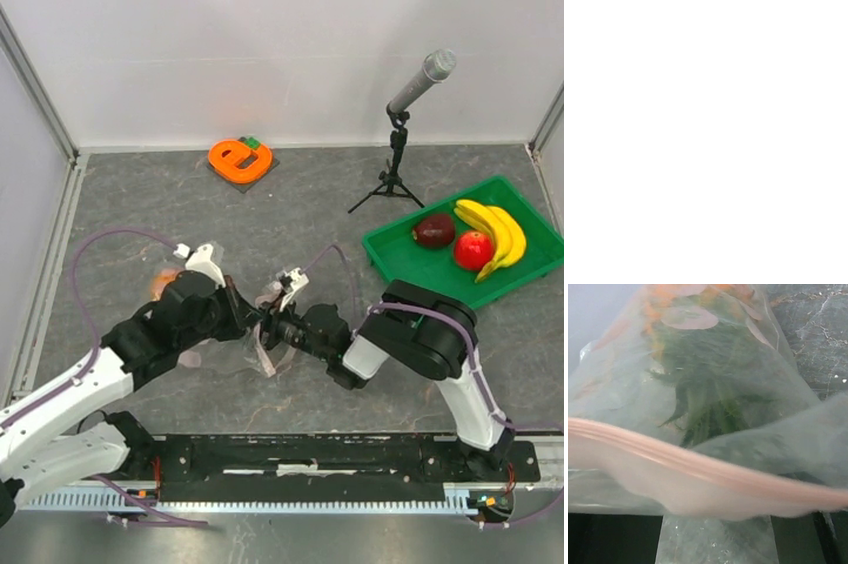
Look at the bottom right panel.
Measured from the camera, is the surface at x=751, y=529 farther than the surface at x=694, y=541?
no

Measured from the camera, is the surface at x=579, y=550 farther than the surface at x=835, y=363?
no

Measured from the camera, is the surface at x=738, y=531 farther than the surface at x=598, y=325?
no

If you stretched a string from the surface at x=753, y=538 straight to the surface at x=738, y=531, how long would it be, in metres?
About 0.012 m, straight-line.

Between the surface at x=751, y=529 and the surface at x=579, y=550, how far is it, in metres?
Roughly 0.123 m in a straight line.

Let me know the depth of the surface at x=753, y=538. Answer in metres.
Somewhere near 0.157 m.

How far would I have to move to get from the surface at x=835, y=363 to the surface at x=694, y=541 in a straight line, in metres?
Just about 0.165 m.

